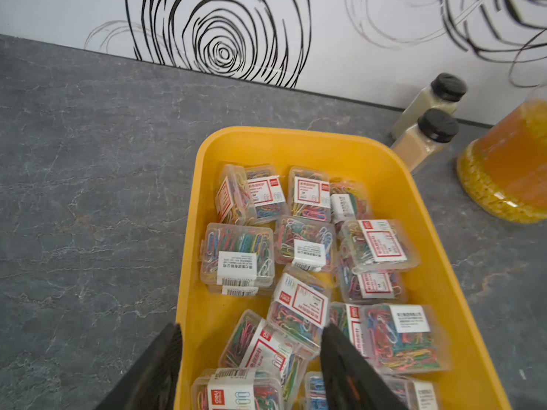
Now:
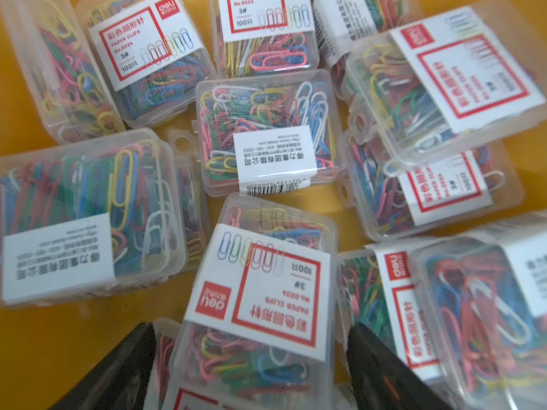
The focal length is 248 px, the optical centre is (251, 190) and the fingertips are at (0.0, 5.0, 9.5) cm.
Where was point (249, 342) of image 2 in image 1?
[296, 317]
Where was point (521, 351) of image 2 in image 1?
[395, 349]
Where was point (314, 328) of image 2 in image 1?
[320, 318]
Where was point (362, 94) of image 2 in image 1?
[346, 238]
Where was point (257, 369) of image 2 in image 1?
[299, 326]
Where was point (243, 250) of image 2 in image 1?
[295, 285]
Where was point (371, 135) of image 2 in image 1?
[348, 255]
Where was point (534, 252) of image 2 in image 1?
[400, 310]
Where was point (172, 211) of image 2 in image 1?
[270, 261]
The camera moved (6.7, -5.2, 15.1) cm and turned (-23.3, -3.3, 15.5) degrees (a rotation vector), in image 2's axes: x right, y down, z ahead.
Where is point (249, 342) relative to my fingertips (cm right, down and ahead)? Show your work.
Match in image 1: (296, 317)
Lens distortion: small
Without the rotation = (296, 317) rotated by (23.3, 3.3, -15.5) degrees = (322, 192)
Shift in y = 192 − 342 = -150 px
Pixels from centre = 192 − 190 = 2 px
Depth = (focal length × move down − pixels from centre × move ahead) / shift = (248 × (-5.2) − 2 × 15.1) / (-150) = (-1289.6 − 30.2) / (-150) = -1319.8 / (-150) = 8.8 cm
Right of the camera ≈ -0.1 cm
Down from the camera ≈ 5.0 cm
From the fingertips = (right, down, depth) − fingertips = (-0.1, 5.0, 8.8) − (0.0, 5.0, 9.5) = (-0.1, 0.0, -0.7) cm
If I closed now, would that point be between the fingertips? yes
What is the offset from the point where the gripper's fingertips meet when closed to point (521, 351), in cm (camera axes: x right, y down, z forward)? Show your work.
Match in image 1: (395, 349)
Lens distortion: small, but non-square pixels can throw off triangulation
Depth by eye ≈ 8.1 cm
Right of the camera ≈ 8.8 cm
Down from the camera ≈ 4.9 cm
From the fingertips = (right, down, depth) − fingertips = (8.8, 4.9, 8.1) − (0.0, 5.0, 9.5) = (8.8, -0.1, -1.4) cm
If I closed now, would that point be between the fingertips? no
